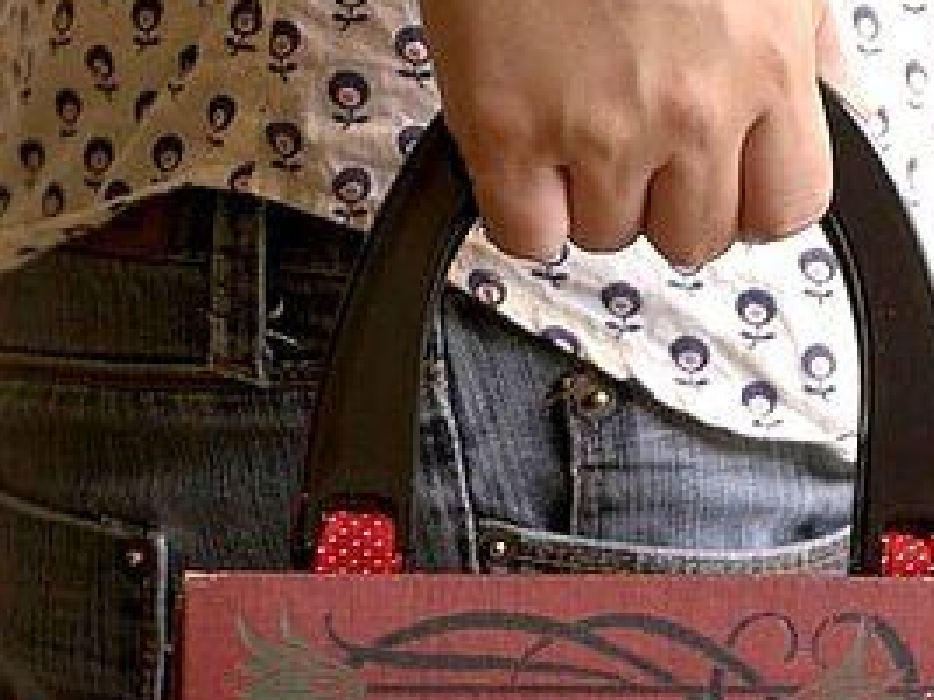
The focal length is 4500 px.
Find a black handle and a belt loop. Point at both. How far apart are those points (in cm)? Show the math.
Black handle: at (872, 288), depth ≈ 99.9 cm
Belt loop: at (239, 288), depth ≈ 101.8 cm
Difference across the image ≈ 14.2 cm
Depth difference = 101.8 - 99.9 = 1.9 cm
Straight-line distance = √(difference across the image² + depth difference²) = √(14.2² + 1.9²) = 14.3 cm
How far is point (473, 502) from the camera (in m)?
1.024
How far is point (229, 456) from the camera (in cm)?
103.3
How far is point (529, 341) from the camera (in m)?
1.028
